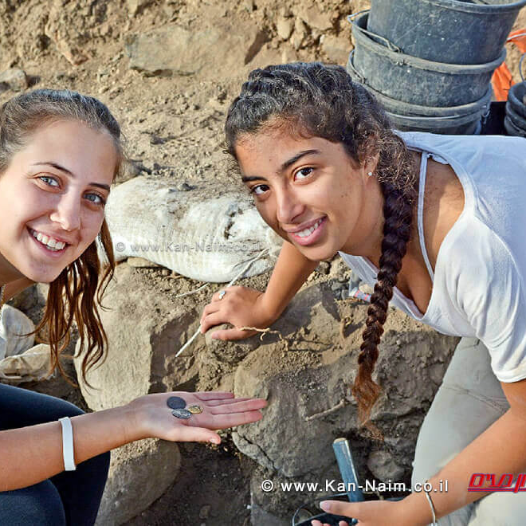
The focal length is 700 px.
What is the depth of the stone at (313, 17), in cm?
398.6
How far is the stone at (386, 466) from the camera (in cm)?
235.5
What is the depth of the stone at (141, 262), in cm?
291.0
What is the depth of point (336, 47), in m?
3.996
